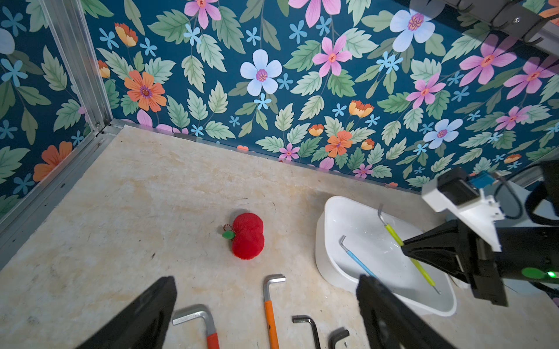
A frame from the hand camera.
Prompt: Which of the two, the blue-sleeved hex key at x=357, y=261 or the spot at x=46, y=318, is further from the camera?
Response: the blue-sleeved hex key at x=357, y=261

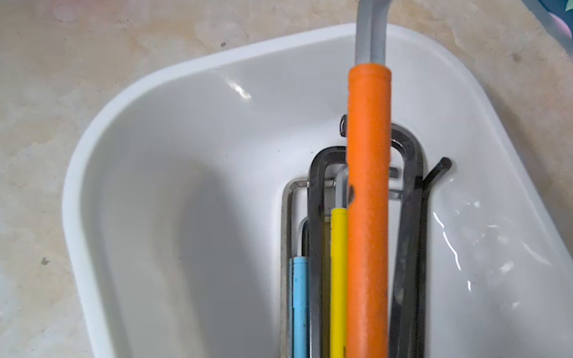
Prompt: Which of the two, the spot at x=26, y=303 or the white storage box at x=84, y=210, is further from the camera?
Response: the spot at x=26, y=303

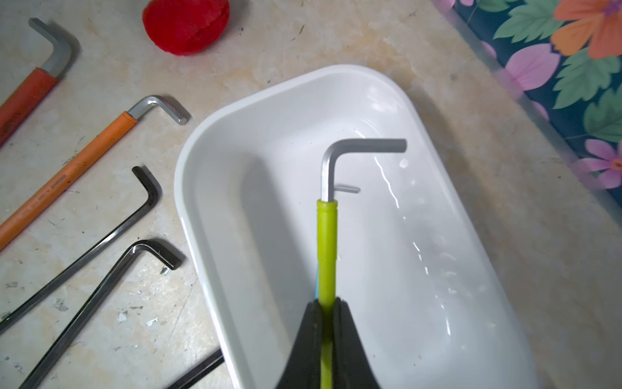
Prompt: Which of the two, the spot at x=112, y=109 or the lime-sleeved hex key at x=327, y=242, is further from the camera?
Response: the spot at x=112, y=109

